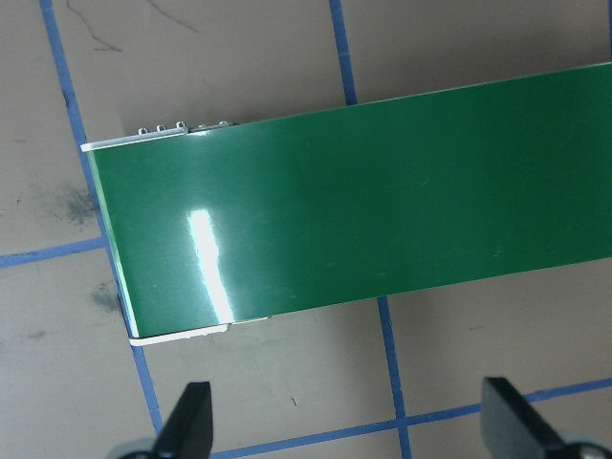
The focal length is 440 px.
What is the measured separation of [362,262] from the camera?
345 mm

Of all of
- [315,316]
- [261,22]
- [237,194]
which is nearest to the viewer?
[237,194]

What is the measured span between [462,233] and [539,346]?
181 millimetres

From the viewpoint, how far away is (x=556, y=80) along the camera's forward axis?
12.94 inches

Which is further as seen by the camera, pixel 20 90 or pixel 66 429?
pixel 66 429

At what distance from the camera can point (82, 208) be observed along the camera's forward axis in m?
0.40

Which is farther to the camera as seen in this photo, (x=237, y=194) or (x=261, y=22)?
(x=261, y=22)

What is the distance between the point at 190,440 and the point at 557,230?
326 millimetres

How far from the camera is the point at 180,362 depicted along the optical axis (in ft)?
1.40

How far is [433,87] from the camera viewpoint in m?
0.39

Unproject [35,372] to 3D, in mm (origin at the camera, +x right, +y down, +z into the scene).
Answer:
(-266, 141, 425)

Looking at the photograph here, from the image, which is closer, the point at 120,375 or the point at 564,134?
the point at 564,134

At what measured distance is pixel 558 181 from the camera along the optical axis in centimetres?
34.1

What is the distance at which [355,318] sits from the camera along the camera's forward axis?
1.395 ft

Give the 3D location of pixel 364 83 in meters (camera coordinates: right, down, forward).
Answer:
(0.047, -0.126, 0.389)

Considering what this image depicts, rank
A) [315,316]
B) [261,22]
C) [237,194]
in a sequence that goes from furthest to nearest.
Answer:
1. [315,316]
2. [261,22]
3. [237,194]

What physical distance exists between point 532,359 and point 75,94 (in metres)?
0.49

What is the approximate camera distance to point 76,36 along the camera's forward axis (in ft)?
1.23

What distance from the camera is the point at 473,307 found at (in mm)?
427

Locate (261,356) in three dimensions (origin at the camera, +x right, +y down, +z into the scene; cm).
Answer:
(-4.8, 12.5, 42.9)

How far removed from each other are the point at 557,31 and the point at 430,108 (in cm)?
16.3

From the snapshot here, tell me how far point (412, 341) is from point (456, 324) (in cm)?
4.6

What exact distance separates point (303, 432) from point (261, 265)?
0.675 feet
